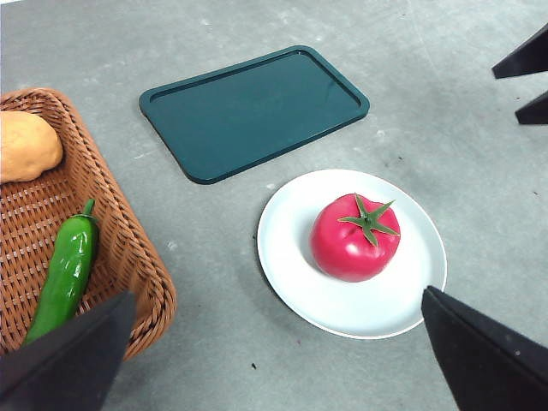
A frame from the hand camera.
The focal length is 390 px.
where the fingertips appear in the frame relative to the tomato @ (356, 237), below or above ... Below.
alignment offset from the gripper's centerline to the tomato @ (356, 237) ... 64 mm to the right, then 71 mm down.
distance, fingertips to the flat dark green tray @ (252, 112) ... 399 mm.
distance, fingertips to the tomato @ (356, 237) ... 218 mm.
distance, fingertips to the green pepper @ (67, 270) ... 253 mm.
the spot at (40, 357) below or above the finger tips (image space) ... Below.
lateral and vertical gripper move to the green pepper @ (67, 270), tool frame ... 170 mm to the left, then 85 mm down.
